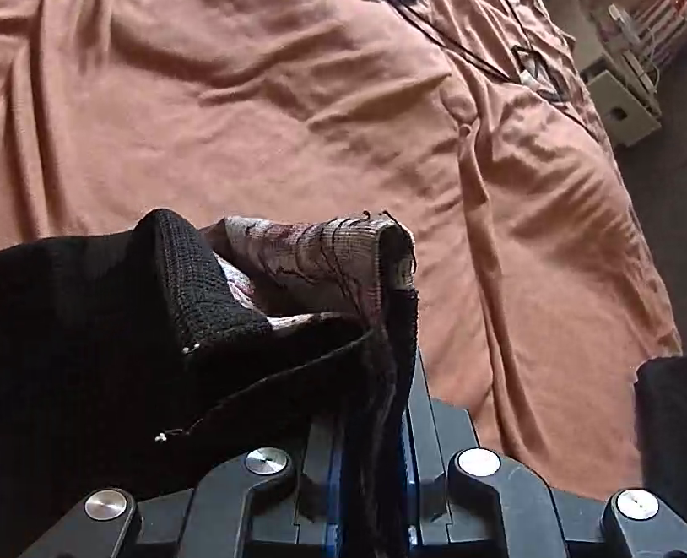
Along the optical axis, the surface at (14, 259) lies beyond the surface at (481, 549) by 131 millimeters.
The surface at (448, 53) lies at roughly 523 millimeters from the camera.
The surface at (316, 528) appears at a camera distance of 70 millimeters.
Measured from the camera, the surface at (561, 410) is 436 millimeters away.
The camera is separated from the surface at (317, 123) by 391 millimeters.
